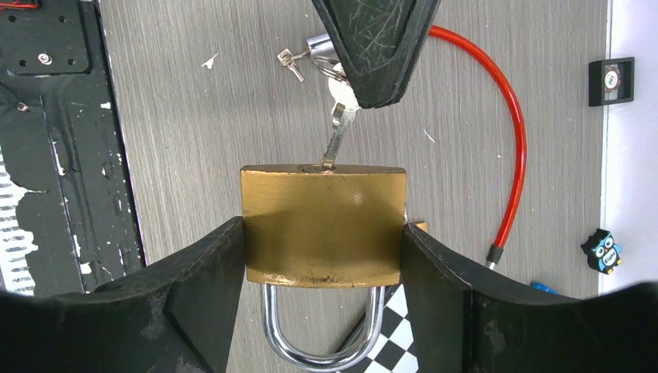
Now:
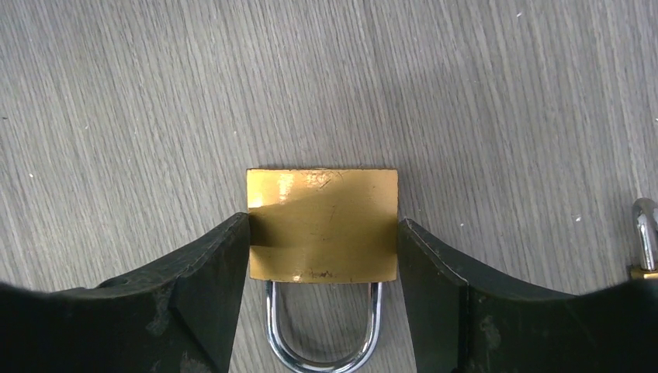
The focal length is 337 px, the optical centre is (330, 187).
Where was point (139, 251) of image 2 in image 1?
[223, 210]
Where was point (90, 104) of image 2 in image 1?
[209, 146]
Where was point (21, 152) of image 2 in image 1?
[172, 163]
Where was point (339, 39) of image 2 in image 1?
[315, 136]
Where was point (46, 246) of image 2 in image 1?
[178, 206]
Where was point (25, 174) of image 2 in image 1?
[173, 173]
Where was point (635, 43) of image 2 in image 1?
[407, 152]
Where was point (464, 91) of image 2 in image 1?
[355, 160]
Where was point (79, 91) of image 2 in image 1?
[205, 140]
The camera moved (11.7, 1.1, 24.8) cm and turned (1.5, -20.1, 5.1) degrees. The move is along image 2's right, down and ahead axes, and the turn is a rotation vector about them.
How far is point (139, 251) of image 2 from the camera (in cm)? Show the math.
In image 1: (223, 210)
Lens distortion: small
Without the rotation = (223, 210) rotated by (-1.5, 20.1, -5.1) degrees = (347, 222)
Parallax in x = 347 - 139 = 208 px
Pixels from centre = 347 - 330 = 17 px
Depth = (focal length × move right - pixels from centre × move ahead) / parallax = (337 × 11.7 - 17 × 24.8) / 208 = (3942.9 - 421.6) / 208 = 3521.3 / 208 = 16.9 cm
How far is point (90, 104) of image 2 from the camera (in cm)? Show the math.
In image 1: (209, 146)
Lens distortion: small
Without the rotation = (209, 146) rotated by (-1.5, 20.1, -5.1) degrees = (330, 162)
Parallax in x = 330 - 90 = 240 px
Pixels from centre = 330 - 330 = 0 px
Depth = (focal length × move right - pixels from centre × move ahead) / parallax = (337 × 11.7 - 0 × 24.8) / 240 = (3942.9 - 0) / 240 = 3942.9 / 240 = 16.4 cm
